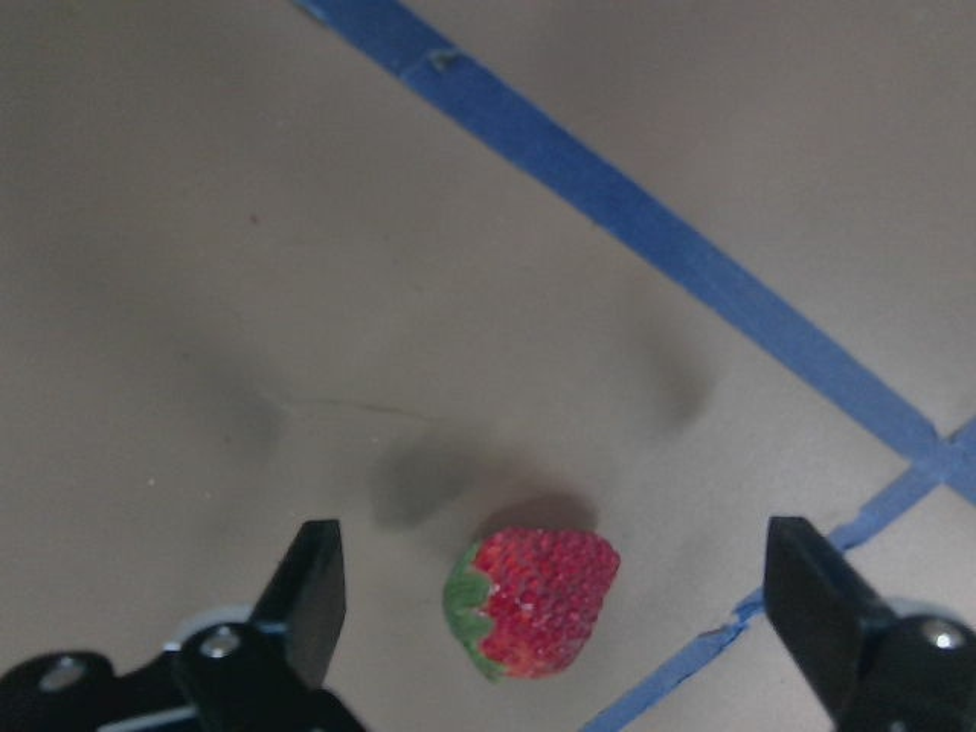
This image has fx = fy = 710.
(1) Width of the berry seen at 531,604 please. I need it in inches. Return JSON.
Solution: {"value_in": 1.3}
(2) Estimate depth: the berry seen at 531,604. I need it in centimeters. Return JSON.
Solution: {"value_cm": 14.3}
